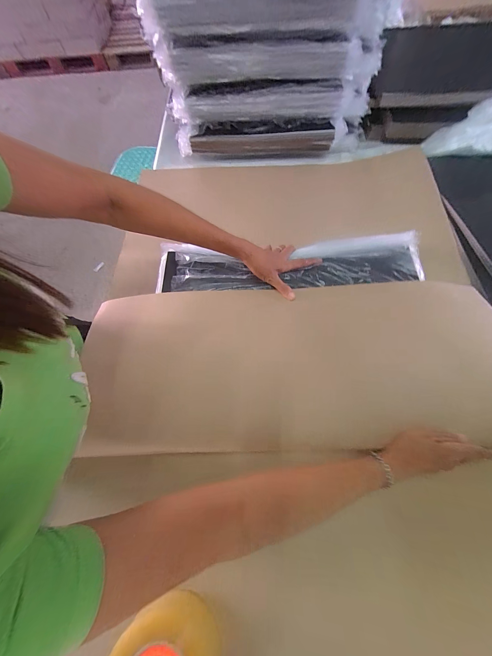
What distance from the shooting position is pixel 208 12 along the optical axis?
0.423m

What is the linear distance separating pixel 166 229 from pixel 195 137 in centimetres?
41.2

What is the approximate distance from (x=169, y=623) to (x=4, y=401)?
34.3 centimetres

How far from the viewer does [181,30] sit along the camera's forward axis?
44.7 centimetres

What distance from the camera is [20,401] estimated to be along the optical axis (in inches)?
7.60

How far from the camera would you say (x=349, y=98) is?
1.805 ft

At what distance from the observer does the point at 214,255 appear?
0.491 m

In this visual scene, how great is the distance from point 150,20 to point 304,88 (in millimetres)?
324

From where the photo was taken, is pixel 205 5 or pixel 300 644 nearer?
pixel 300 644

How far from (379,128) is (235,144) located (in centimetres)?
38.4

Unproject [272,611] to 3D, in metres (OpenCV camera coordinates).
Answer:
(0.037, 0.398, 0.334)

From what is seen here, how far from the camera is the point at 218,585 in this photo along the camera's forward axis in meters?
0.342

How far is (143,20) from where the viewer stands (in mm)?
438

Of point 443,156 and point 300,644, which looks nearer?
point 300,644

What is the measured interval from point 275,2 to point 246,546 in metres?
0.825

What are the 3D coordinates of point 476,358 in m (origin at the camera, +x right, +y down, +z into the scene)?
(0.377, 0.050, 0.389)

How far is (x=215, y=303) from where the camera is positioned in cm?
47.8

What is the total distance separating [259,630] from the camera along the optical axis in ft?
1.057

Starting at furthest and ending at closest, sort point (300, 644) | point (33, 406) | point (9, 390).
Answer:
point (300, 644) → point (33, 406) → point (9, 390)

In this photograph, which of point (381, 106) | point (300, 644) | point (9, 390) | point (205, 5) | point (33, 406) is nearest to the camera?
point (9, 390)

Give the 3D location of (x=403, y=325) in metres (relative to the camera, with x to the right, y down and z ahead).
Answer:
(0.289, -0.005, 0.435)

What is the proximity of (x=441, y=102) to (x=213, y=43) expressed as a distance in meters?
0.537
